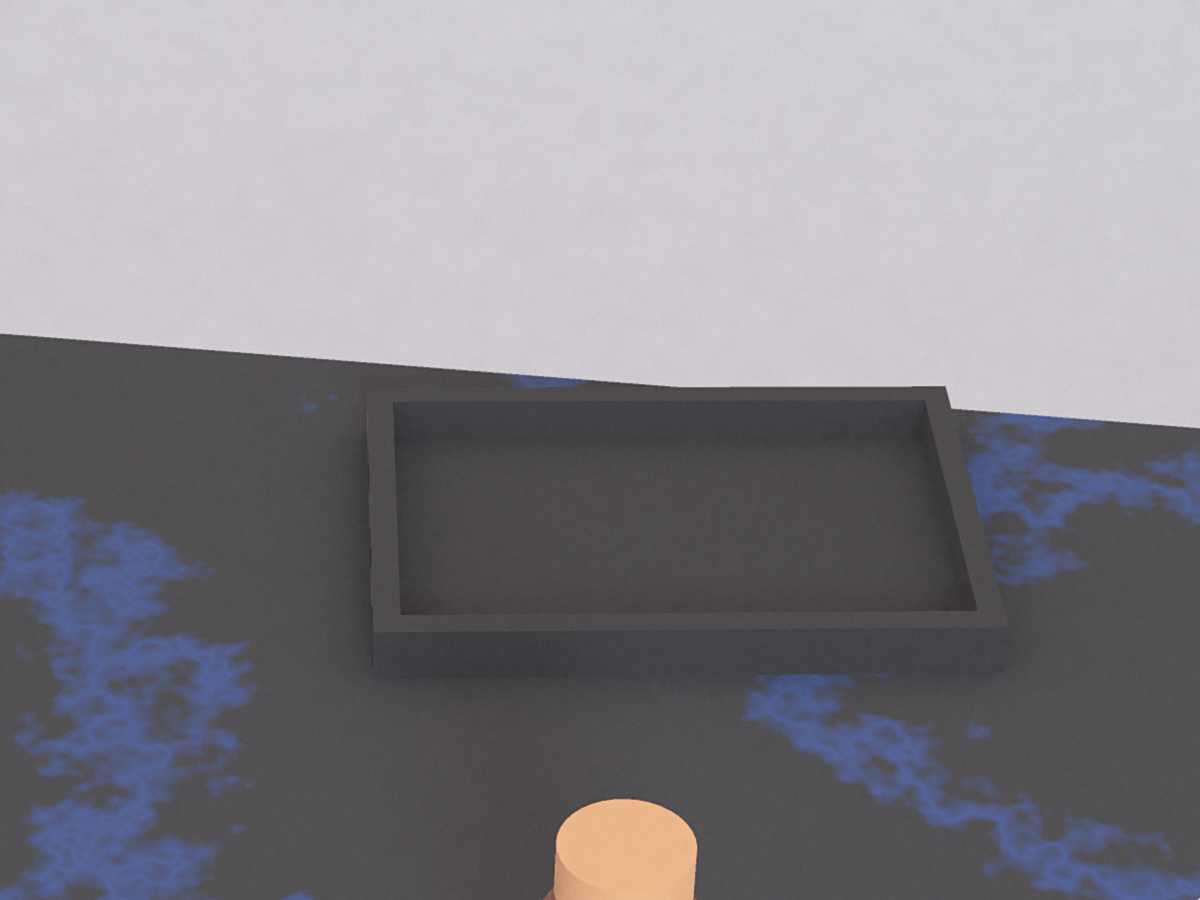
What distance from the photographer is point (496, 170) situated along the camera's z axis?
3031 mm

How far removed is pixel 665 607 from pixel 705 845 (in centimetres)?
9.6

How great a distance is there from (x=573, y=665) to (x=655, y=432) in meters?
0.114

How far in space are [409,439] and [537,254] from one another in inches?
73.81

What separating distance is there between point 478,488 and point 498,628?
84 mm

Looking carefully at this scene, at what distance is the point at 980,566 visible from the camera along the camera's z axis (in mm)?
994

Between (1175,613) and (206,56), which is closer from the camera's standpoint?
(1175,613)

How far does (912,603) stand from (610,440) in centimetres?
11.3

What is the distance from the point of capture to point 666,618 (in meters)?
0.968

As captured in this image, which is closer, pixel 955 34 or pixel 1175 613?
pixel 1175 613

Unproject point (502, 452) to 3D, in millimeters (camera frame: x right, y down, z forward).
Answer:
(-29, 1, 1052)

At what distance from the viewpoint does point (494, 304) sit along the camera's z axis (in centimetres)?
285.8

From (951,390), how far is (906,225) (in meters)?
0.247

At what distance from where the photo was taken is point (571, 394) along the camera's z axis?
1055 mm

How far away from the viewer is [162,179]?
2.996 metres

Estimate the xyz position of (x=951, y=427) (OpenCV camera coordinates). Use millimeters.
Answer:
(103, -7, 1049)

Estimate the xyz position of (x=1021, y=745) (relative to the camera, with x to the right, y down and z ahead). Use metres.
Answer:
(0.113, 0.079, 0.955)

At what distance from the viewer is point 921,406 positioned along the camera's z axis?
1.062 m

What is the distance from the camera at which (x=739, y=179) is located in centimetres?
303.6

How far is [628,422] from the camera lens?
1058mm

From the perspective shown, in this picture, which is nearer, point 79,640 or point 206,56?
point 79,640
